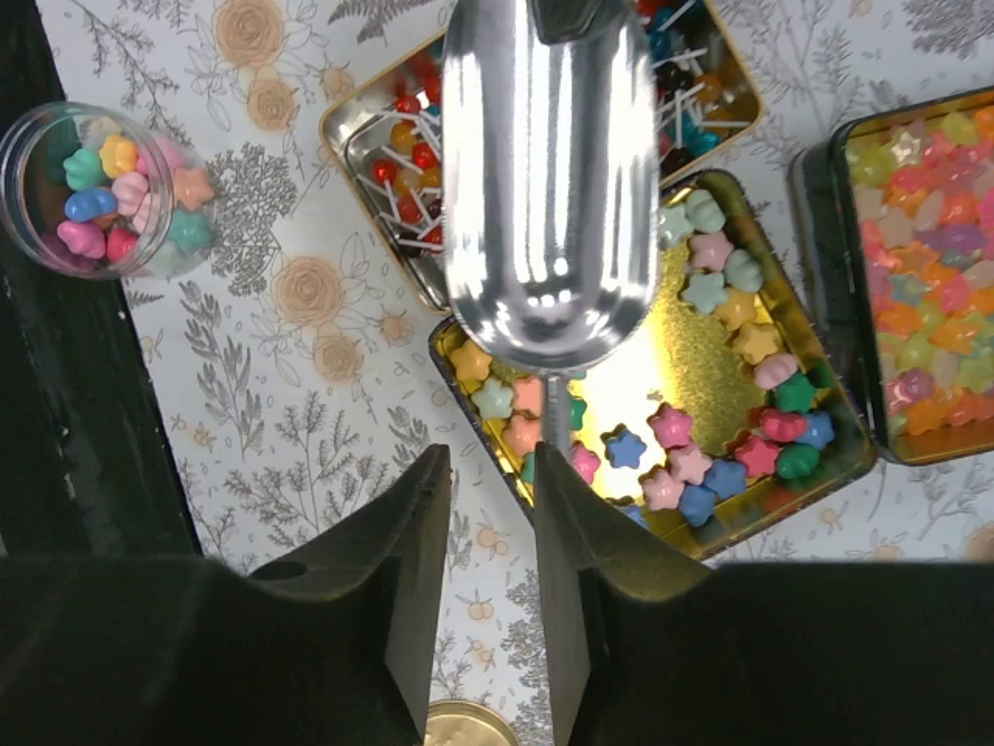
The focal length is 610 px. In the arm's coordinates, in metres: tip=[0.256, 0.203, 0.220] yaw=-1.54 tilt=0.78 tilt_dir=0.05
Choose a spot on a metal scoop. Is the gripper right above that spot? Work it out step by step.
Metal scoop: at (550, 162)
Where the gripper would land: (504, 384)
Gap right in the picture: about 0.015 m
Gap up in the picture: about 0.074 m
Picture right, in the arm's axes = (cos(yaw), sin(yaw)) = (cos(-1.54), sin(-1.54)) = (0.031, -1.000)
Picture up, in the arm's axes = (-sin(yaw), cos(yaw)) = (1.000, 0.031)
Move = gap right * picture right + gap up * picture up = 0.015 * (0.031, -1.000) + 0.074 * (1.000, 0.031) = (0.074, -0.013) m
New position = tip + move = (0.256, 0.203) + (0.074, -0.013) = (0.330, 0.190) m
Length of the move = sqrt(0.074^2 + (-0.013)^2) = 0.075 m
Lined up (within 0.02 m)? 0.075 >= 0.02, so no
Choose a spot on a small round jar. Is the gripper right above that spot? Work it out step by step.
Small round jar: at (50, 132)
Where the gripper would land: (504, 384)
Gap right in the picture: about -0.236 m
Gap up in the picture: about 0.132 m
Picture right, in the arm's axes = (cos(yaw), sin(yaw)) = (cos(-1.54), sin(-1.54)) = (0.031, -1.000)
Picture up, in the arm's axes = (-sin(yaw), cos(yaw)) = (1.000, 0.031)
Move = gap right * picture right + gap up * picture up = -0.236 * (0.031, -1.000) + 0.132 * (1.000, 0.031) = (0.125, 0.240) m
New position = tip + move = (0.256, 0.203) + (0.125, 0.240) = (0.381, 0.443) m
Length of the move = sqrt(0.125^2 + 0.240^2) = 0.271 m
Lined up (within 0.02 m)? 0.271 >= 0.02, so no
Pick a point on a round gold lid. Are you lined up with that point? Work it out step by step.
Round gold lid: at (457, 723)
Where the gripper would land: (504, 384)
Gap right in the picture: about -0.029 m
Gap up in the picture: about -0.212 m
Picture right, in the arm's axes = (cos(yaw), sin(yaw)) = (cos(-1.54), sin(-1.54)) = (0.031, -1.000)
Picture up, in the arm's axes = (-sin(yaw), cos(yaw)) = (1.000, 0.031)
Move = gap right * picture right + gap up * picture up = -0.029 * (0.031, -1.000) + (-0.212) * (1.000, 0.031) = (-0.213, 0.022) m
New position = tip + move = (0.256, 0.203) + (-0.213, 0.022) = (0.043, 0.225) m
Length of the move = sqrt((-0.213)^2 + 0.022^2) = 0.214 m
Lined up (within 0.02 m)? 0.214 >= 0.02, so no
